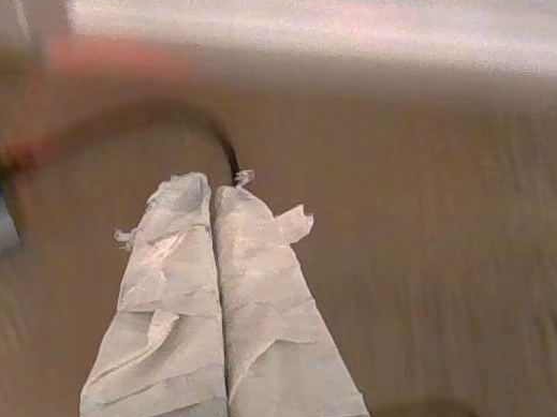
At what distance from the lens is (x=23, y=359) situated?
0.654 meters

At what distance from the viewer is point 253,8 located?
78.3cm

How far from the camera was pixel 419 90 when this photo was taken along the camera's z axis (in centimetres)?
87.6

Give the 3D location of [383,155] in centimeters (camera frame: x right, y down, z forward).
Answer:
(11.5, -5.9, 83.4)

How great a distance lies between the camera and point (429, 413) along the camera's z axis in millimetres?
739

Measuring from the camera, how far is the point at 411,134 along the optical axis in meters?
0.854

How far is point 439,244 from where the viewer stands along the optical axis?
81.0 cm

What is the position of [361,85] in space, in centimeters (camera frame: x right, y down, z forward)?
(9.3, -14.5, 85.9)

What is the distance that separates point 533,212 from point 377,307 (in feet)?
0.733

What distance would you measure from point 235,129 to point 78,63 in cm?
19.6

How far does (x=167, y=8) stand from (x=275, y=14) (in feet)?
0.390

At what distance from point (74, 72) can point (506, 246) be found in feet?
1.713

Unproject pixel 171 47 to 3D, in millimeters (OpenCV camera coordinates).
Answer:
(-121, -181, 776)

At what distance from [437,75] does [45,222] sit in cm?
47.8

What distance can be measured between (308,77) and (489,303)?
0.322 metres

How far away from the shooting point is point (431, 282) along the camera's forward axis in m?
0.792

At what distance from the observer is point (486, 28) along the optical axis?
844mm

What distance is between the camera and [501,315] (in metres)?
0.797
